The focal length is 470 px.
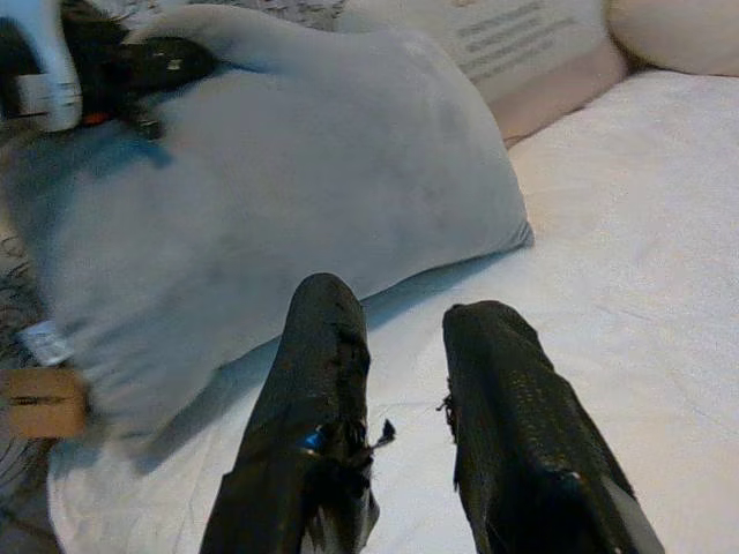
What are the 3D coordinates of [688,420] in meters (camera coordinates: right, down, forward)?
(0.204, 0.093, 0.298)

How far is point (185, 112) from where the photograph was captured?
0.312m

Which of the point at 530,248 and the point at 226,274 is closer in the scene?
the point at 226,274

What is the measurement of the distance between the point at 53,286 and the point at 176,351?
85 mm

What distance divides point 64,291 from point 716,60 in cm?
108.0

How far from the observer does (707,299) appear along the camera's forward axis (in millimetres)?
387

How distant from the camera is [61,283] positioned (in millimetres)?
292

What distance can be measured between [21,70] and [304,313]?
0.259 metres

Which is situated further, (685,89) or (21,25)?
(685,89)

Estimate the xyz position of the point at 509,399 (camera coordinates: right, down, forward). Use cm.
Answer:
(1.9, 1.7, 6.4)

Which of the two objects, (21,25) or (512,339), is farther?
(21,25)

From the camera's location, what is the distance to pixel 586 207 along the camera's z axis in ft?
1.743

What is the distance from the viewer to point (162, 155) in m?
0.300

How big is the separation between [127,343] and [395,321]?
7.96 inches

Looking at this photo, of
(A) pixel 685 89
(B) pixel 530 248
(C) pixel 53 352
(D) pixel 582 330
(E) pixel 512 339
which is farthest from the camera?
(A) pixel 685 89

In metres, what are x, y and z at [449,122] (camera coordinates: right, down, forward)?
(0.069, -0.130, 0.399)

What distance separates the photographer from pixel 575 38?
0.812 metres

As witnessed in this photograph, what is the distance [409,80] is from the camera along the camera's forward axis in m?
0.391

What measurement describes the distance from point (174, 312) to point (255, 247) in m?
0.065

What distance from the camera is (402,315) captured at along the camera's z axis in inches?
15.87

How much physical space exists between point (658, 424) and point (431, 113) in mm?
281

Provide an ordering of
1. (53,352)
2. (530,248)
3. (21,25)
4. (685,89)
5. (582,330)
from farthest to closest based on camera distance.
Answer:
(685,89) → (530,248) → (582,330) → (53,352) → (21,25)

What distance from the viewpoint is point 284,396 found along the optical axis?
0.064m
